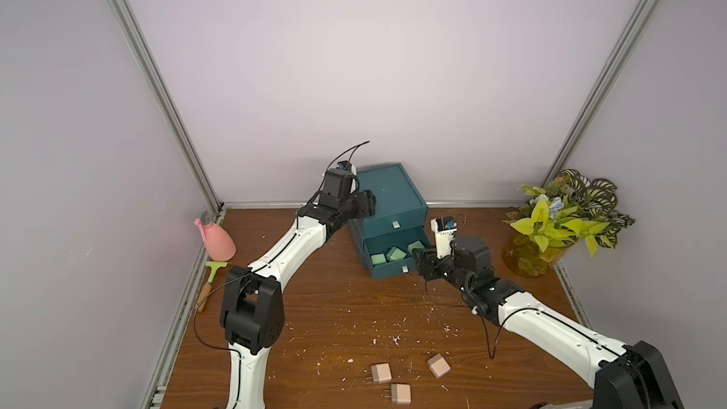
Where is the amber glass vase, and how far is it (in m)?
(538, 246), 0.800 m
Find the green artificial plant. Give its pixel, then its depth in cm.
(570, 206), 86.9 cm
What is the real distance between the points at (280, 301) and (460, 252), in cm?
34.6
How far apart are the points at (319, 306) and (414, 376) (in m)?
0.323
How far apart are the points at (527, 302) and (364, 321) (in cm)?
47.8
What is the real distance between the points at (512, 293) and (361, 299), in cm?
47.6
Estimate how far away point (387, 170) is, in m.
1.027
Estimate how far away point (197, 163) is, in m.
1.104
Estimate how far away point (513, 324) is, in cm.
57.5
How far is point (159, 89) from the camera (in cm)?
90.3
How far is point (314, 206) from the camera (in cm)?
72.1
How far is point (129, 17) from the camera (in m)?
0.780
